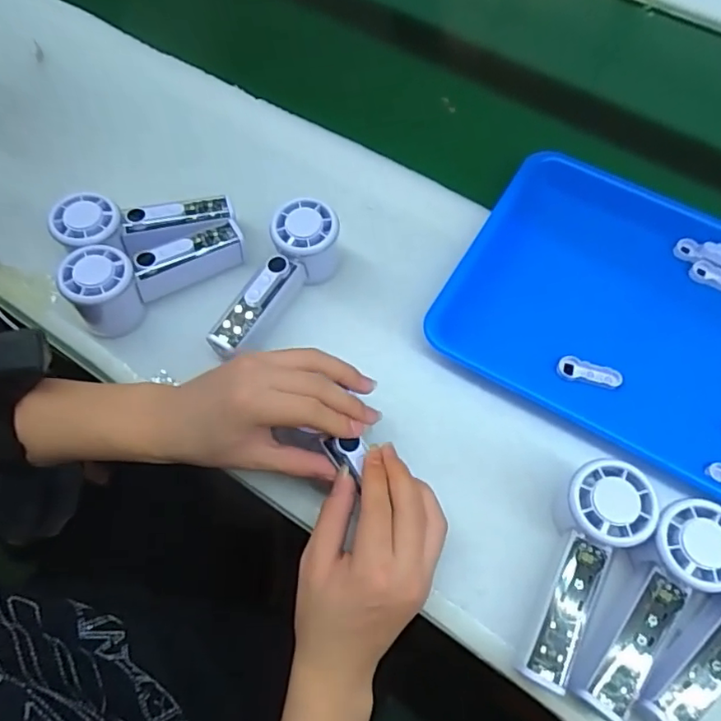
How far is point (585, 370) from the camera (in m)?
0.473
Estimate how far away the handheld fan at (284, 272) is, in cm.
49.1
